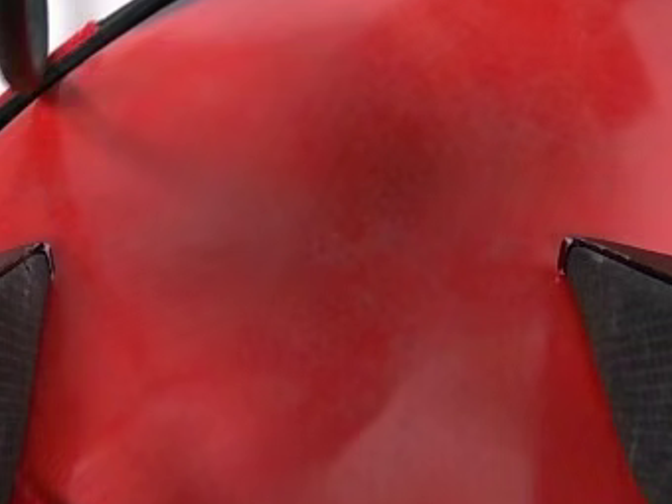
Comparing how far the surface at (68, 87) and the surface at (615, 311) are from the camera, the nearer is the surface at (615, 311).
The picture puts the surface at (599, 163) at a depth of 0.120 metres.
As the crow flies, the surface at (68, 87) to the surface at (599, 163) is 0.082 metres.
